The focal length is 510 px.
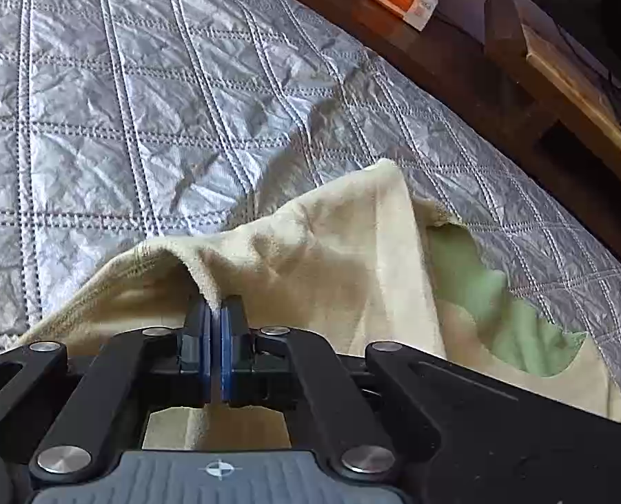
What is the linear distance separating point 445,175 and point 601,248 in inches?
7.98

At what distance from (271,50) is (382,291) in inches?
7.51

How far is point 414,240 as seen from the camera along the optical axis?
0.24m

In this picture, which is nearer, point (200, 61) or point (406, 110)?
point (200, 61)

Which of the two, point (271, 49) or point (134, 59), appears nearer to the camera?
point (134, 59)

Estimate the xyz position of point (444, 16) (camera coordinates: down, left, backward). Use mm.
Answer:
(-519, -321, -1058)

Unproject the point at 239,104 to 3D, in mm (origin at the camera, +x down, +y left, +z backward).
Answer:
(-82, 39, -278)

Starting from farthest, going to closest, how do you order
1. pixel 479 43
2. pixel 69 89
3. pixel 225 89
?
pixel 479 43 > pixel 225 89 > pixel 69 89

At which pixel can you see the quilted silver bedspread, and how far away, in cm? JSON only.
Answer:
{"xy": [28, 58], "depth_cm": 22.0}

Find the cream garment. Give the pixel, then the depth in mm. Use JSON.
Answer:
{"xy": [330, 250], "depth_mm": 207}

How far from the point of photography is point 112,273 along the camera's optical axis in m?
0.14

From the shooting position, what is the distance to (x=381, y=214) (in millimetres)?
250

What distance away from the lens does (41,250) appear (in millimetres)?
172

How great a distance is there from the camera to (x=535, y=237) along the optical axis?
367 mm

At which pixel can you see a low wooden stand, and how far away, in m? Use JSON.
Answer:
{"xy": [586, 112], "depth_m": 0.763}

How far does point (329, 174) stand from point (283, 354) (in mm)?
196

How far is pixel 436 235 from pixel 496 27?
0.72 metres

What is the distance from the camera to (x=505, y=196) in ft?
1.23

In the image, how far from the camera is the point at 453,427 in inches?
2.66

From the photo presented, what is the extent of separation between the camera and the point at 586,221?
2.888 feet
